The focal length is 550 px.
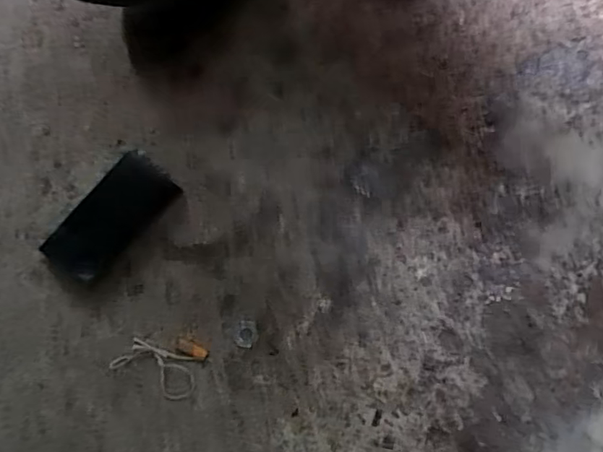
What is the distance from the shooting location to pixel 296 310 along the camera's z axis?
20.73 inches

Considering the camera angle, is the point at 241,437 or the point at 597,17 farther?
the point at 597,17

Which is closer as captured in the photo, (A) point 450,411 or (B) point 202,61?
(A) point 450,411

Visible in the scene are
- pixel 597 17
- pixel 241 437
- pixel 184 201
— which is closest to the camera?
pixel 241 437

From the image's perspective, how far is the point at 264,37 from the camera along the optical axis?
60.5 cm

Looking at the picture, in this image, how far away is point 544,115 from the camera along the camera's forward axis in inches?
23.11

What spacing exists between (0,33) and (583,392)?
0.72m

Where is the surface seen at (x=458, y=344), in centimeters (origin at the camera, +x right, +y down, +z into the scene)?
(15.0, 11.3, 52.1)

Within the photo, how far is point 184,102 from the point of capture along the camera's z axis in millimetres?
592

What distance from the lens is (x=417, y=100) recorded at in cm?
58.9

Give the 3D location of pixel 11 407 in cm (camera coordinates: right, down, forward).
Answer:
(-26.7, 16.8, 50.4)

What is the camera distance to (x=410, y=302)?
0.53 metres

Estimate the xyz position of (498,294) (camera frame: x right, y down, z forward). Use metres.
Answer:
(0.192, 0.066, 0.532)

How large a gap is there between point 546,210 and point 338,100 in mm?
245

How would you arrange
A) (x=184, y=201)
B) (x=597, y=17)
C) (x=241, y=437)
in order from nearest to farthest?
(x=241, y=437), (x=184, y=201), (x=597, y=17)

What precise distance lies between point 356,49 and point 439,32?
3.70 inches

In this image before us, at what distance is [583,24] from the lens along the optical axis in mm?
612

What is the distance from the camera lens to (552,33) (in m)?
0.61

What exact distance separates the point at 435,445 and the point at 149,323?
289 millimetres

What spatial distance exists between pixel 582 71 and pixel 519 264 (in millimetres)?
237

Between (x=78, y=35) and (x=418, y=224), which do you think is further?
(x=78, y=35)

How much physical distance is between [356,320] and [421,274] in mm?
80

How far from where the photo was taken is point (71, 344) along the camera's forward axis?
20.46 inches
